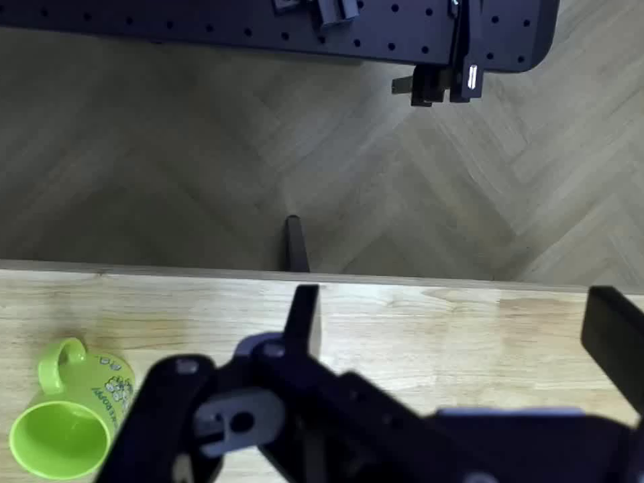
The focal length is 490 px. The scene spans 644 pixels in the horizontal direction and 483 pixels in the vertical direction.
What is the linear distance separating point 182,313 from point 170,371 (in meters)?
0.463

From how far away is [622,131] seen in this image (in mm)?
1277

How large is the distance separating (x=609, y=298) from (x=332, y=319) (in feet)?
1.461

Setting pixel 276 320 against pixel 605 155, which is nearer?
pixel 276 320

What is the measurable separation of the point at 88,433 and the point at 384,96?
93.7 cm

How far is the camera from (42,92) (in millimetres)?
1123

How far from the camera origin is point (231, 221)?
1.239 metres

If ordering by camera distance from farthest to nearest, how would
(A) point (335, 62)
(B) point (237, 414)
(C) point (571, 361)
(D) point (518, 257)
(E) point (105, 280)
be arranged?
(D) point (518, 257), (A) point (335, 62), (C) point (571, 361), (E) point (105, 280), (B) point (237, 414)

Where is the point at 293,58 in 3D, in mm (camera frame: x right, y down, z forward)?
(-64, -420, 1142)

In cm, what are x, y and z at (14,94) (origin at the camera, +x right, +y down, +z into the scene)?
(-65.7, -31.5, 112.0)

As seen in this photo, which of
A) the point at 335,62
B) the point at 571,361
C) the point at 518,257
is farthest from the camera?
the point at 518,257

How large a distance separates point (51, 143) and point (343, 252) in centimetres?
71.3

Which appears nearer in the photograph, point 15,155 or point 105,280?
point 105,280

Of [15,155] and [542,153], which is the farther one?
[542,153]

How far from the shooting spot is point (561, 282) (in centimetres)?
138.6

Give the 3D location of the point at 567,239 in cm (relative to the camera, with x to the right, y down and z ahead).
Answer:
(69.9, -0.7, 134.9)

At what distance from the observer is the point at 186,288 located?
1.785 feet

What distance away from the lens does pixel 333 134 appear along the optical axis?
1199 mm

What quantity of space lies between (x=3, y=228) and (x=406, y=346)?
103.7cm

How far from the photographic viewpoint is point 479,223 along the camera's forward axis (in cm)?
130.6

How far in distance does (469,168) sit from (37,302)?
1023mm

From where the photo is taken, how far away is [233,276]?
0.553 metres

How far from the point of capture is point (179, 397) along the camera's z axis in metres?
0.100
